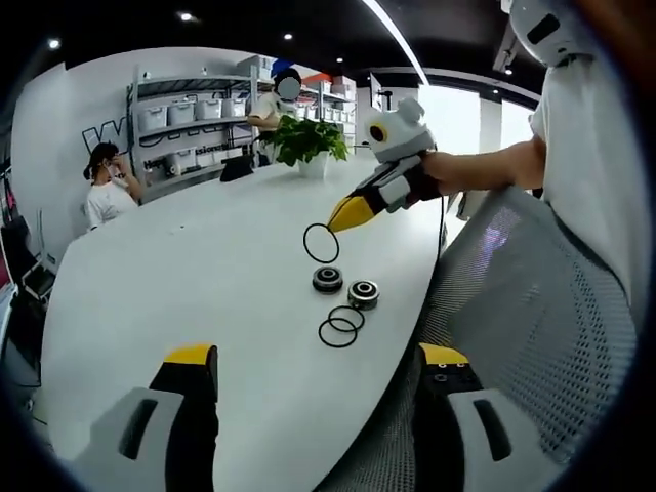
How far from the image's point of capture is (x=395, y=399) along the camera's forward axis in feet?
0.554

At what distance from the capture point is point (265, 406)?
6.24 inches

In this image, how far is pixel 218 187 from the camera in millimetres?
914

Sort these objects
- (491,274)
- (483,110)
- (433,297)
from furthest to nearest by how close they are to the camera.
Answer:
(483,110), (433,297), (491,274)

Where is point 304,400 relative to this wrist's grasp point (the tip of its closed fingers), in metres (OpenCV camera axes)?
(-0.021, 0.083, 0.052)

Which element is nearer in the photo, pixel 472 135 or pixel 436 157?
pixel 436 157

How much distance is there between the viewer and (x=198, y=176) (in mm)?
2203

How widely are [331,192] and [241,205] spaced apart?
0.315 m

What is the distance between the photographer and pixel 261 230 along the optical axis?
19.02 inches

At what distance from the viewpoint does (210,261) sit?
0.367 metres

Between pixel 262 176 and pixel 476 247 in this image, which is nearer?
pixel 476 247

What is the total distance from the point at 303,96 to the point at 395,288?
4309 mm

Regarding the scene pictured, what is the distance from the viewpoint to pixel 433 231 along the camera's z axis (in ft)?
1.559

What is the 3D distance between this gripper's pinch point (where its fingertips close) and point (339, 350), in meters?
0.116

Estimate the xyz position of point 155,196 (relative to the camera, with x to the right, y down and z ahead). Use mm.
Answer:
(-1850, -580, 1794)

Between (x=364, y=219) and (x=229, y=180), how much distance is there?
1015 mm

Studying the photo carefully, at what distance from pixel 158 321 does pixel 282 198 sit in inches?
21.42

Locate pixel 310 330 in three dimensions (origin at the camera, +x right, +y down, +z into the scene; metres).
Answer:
(-0.017, 0.096, 0.243)

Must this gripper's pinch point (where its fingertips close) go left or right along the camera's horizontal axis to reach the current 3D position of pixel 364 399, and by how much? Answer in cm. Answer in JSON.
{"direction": "right", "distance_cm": 3.5}

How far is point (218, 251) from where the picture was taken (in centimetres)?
40.1

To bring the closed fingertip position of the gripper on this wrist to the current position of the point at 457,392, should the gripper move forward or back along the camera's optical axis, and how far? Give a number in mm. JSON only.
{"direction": "back", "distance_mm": 58}

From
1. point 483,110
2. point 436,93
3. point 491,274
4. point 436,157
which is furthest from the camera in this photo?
point 436,93

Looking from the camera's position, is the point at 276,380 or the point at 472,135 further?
the point at 472,135

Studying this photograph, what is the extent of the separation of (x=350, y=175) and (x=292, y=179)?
28.3cm

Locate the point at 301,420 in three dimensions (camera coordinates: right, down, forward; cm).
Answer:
(-2.0, 15.3, 14.8)

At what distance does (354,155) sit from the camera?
1874 mm

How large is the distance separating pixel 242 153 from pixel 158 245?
109.44 inches
